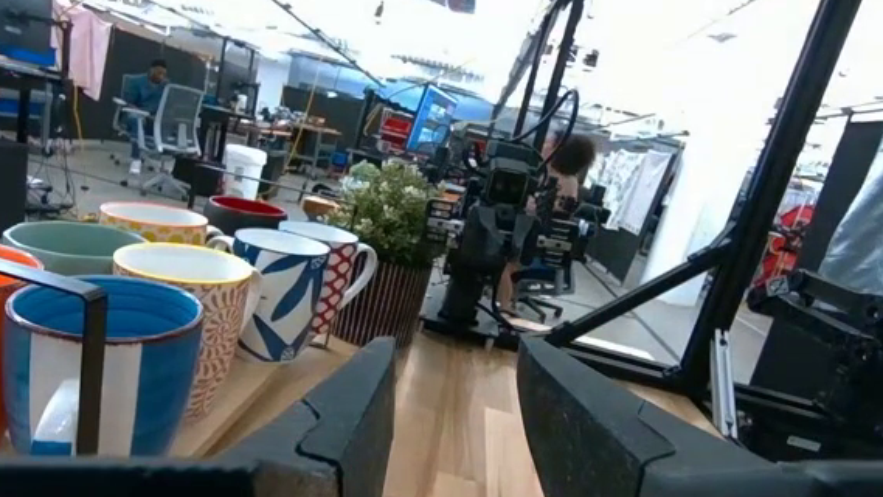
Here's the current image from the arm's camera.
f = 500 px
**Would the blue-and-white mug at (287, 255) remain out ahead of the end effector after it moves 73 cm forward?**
No

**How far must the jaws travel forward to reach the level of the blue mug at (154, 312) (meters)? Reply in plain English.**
The along-axis distance from the fingertips to the blue mug at (154, 312) works out to 0.170 m.

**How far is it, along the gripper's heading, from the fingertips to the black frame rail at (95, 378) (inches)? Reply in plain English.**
Along where the gripper points, the separation between its tips and the black frame rail at (95, 378) is 2.9 in.

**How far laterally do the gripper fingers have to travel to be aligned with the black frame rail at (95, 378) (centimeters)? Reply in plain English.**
Centering the tool tip on the black frame rail at (95, 378) calls for a sideways translation of 13.8 cm to the left.

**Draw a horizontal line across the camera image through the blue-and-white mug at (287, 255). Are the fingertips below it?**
Yes.

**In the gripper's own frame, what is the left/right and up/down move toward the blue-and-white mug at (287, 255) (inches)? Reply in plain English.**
In gripper coordinates, pointing the fingers straight at the blue-and-white mug at (287, 255) calls for a shift of 4.7 in to the left and 2.9 in down.

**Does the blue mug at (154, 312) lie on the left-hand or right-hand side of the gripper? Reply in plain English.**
Compared with the jaws, the blue mug at (154, 312) is off to the left.

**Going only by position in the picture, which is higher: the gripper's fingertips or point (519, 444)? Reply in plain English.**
In the picture, the gripper's fingertips appear higher than point (519, 444).

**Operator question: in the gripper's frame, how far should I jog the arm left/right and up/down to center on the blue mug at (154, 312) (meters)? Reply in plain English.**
The alignment correction needed for the blue mug at (154, 312) in the gripper frame is 0.165 m to the left and 0.066 m down.

